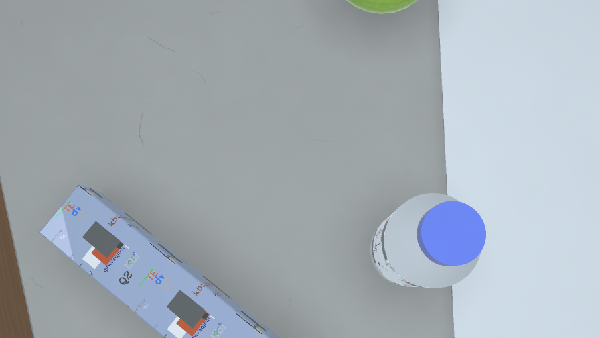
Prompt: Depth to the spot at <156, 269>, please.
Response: I'd say 395 mm.

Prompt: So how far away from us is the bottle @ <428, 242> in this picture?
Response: It's 282 mm away.

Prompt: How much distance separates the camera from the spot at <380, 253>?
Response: The depth is 372 mm.

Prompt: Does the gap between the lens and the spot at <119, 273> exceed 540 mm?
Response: nope

